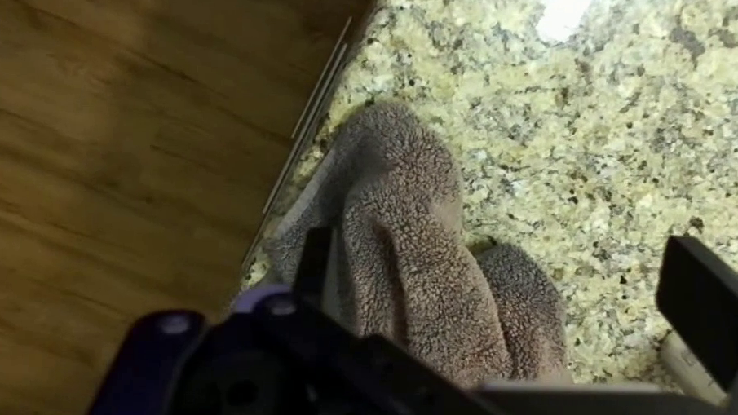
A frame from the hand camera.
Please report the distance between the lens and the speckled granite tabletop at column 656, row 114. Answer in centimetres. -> Approximately 39.9cm.
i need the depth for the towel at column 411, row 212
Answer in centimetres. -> Approximately 34.0cm.
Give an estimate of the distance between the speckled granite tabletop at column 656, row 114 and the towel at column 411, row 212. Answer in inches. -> Approximately 7.6in.
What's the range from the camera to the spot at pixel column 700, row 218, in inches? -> Approximately 17.0in.
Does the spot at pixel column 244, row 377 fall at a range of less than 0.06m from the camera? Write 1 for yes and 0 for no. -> 0
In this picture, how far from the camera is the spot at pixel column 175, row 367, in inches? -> Approximately 3.8in.
